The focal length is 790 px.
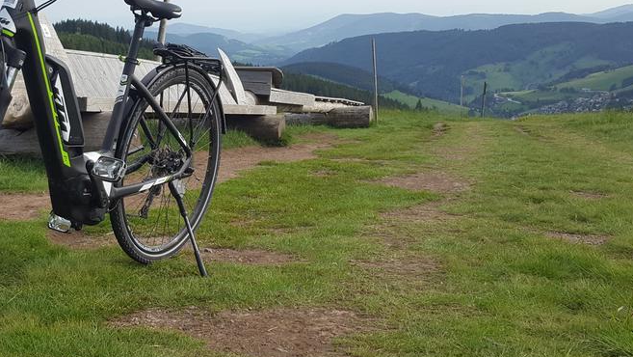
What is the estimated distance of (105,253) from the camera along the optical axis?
18.5 feet

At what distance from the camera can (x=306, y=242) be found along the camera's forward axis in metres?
6.28

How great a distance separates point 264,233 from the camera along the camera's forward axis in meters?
6.75

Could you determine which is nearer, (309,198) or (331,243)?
(331,243)

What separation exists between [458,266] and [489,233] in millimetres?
1365

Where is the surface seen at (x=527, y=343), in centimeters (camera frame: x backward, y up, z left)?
(-413, -81, -103)

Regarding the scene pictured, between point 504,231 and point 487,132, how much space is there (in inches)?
515

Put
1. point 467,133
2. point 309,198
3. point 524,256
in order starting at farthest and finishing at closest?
1. point 467,133
2. point 309,198
3. point 524,256

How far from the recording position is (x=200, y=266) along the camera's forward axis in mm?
5191

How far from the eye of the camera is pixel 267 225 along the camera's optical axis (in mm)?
7120

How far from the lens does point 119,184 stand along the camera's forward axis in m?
4.93

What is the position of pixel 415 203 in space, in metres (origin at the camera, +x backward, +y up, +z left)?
(-8.56, -0.25, -1.03)

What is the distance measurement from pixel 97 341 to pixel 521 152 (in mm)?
11468

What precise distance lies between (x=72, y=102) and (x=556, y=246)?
384cm

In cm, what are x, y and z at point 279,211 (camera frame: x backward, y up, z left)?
(-779, -32, 37)

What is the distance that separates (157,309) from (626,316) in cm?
261

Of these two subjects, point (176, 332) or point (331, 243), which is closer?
point (176, 332)

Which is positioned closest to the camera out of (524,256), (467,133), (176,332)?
(176,332)

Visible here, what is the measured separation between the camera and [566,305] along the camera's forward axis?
497cm

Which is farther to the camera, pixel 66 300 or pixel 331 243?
pixel 331 243

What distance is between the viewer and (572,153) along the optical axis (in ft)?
46.9

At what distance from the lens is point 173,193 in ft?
18.2

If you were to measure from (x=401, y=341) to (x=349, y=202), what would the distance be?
4280mm
